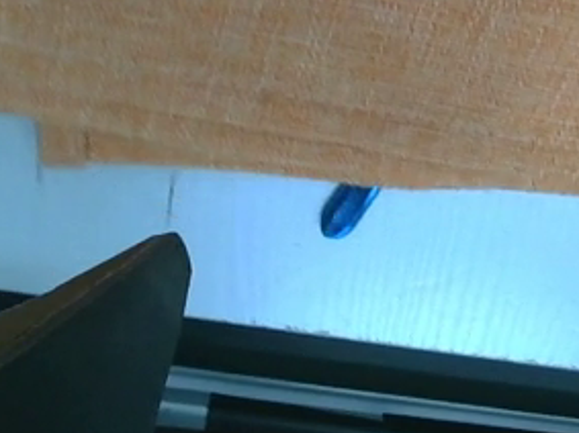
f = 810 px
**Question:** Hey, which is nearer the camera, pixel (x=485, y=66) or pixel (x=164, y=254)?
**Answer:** pixel (x=164, y=254)

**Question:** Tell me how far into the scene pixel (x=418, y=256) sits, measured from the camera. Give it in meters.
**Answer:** 0.258

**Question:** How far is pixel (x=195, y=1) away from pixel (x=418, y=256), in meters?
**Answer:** 0.105

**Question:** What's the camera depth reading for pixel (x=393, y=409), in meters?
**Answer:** 0.295

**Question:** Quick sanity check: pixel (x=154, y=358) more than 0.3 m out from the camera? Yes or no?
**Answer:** no

